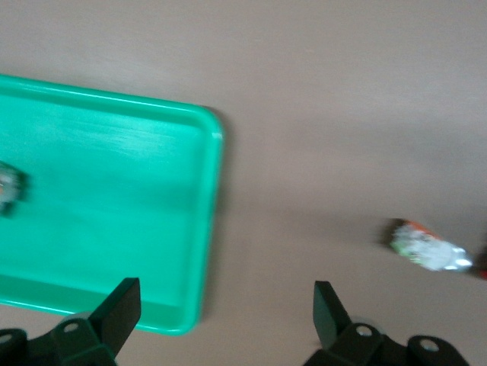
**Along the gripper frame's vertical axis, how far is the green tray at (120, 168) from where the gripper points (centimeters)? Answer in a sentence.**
The vertical component of the green tray's offset from the gripper axis, in the wrist image, is 7 cm up.

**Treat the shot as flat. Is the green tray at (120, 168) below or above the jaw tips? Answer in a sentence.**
The green tray at (120, 168) appears above the jaw tips in the shot.

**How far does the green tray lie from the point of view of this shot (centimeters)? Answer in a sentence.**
The range from the camera to the green tray is 31 cm.

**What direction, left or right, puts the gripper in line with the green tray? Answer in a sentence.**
To line up with the green tray, the gripper must shift left.

